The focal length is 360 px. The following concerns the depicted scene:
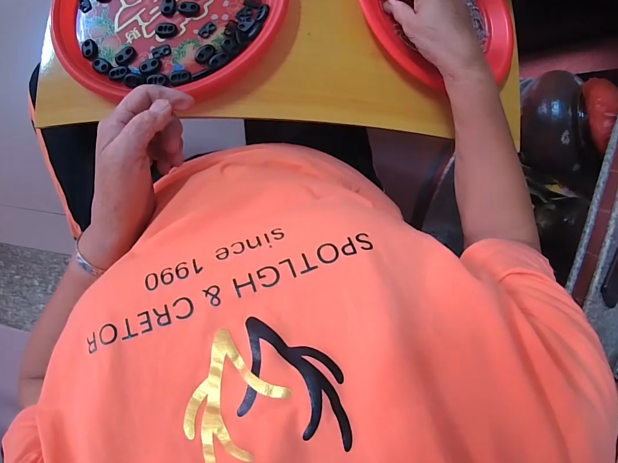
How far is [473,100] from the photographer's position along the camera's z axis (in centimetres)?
30.4

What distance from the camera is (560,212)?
949mm

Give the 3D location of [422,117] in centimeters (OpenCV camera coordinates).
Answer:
(13.2, -13.4, 38.6)

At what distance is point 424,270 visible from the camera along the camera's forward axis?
0.191m

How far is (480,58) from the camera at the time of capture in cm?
29.3

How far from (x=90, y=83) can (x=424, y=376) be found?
35.3 cm

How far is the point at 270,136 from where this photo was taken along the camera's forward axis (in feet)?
1.536

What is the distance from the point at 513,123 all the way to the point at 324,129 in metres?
0.267

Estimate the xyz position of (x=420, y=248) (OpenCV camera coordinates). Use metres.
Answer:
(0.066, 0.010, 0.204)

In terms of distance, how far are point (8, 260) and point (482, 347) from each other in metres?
1.110

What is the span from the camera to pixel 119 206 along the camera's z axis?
231mm

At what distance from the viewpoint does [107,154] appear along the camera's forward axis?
217 mm

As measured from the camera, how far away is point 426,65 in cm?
35.6

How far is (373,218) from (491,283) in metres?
0.084

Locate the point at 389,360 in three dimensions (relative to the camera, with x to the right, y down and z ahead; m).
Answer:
(0.038, 0.060, 0.157)

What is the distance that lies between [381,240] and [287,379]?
9.6cm

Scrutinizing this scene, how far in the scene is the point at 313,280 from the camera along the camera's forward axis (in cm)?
18.5
